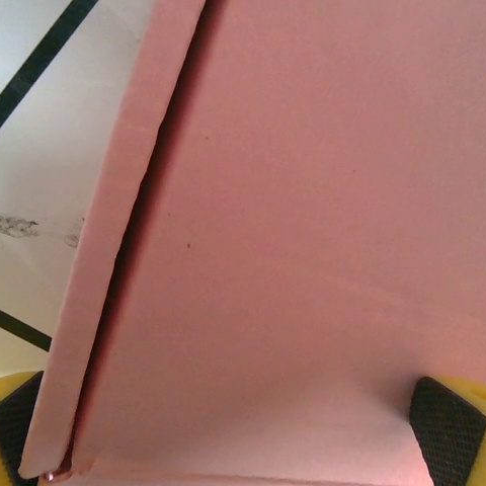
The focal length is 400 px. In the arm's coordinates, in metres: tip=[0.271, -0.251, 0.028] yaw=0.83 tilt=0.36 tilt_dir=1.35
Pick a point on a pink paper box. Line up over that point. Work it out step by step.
Pink paper box: at (323, 212)
Where the gripper would land: (235, 391)
Error right in the image ~ 0.024 m
Error up in the image ~ 0.041 m
Image right, in the arm's axes = (cos(yaw), sin(yaw)) = (cos(0.83), sin(0.83)) = (0.675, 0.738)
Image up, in the arm's axes = (-sin(yaw), cos(yaw)) = (-0.738, 0.675)
Move = error right * image right + error up * image up = 0.024 * (0.675, 0.738) + 0.041 * (-0.738, 0.675) = (-0.014, 0.045) m
New position = tip + move = (0.271, -0.251) + (-0.014, 0.045) = (0.257, -0.206) m
Distance to move = sqrt((-0.014)**2 + 0.045**2) = 0.047 m
Already lined up (within 0.02 m)? 0.047 >= 0.02, so no
